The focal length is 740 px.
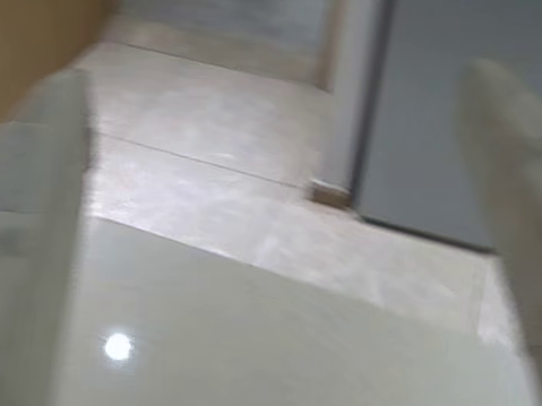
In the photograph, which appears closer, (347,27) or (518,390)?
(518,390)

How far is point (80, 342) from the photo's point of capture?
28.74 inches

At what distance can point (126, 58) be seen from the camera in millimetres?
2987

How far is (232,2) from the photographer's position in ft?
11.070

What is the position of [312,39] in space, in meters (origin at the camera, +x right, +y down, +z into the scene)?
(0.173, -0.701, 3.113)

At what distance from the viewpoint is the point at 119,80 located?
112.34 inches

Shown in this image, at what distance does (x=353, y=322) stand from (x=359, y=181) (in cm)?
138.9

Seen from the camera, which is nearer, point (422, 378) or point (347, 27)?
point (422, 378)

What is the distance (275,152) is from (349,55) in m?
0.716

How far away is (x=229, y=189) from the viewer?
2.376 meters

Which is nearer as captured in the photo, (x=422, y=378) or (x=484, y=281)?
(x=422, y=378)

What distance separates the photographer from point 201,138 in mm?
2587

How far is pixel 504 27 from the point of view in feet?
5.493

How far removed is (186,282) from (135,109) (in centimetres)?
199.4

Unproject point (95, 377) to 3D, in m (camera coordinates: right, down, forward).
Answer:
(-0.168, 0.164, 0.703)

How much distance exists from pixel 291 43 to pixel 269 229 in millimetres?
1126

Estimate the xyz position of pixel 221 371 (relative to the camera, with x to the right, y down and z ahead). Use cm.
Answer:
(-5.0, 16.1, 72.4)

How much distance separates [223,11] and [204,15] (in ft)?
0.299

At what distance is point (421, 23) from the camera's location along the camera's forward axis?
1.736 m

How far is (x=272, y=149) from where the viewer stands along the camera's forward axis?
8.369ft

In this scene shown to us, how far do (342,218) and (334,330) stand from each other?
1516mm
